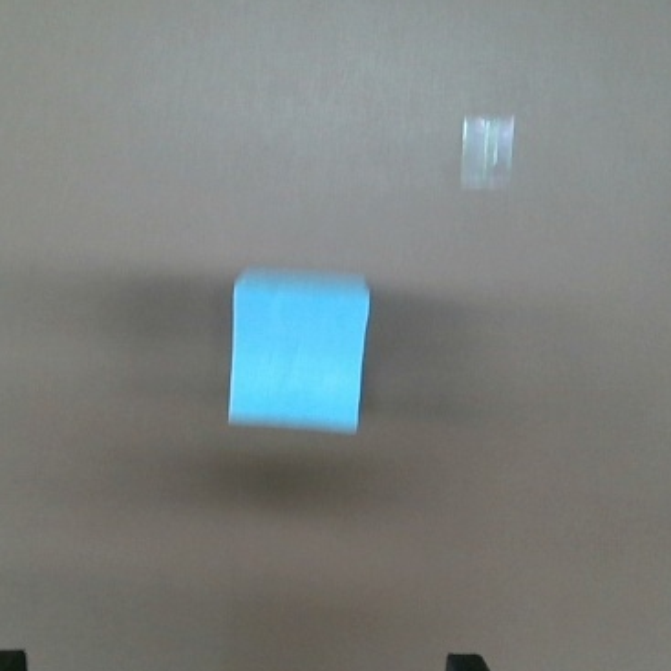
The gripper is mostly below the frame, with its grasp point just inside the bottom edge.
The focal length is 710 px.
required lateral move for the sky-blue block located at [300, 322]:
right
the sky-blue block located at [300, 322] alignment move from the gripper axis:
right: 2 centimeters; up: 8 centimeters
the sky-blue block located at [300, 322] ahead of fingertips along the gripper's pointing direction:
14 centimeters
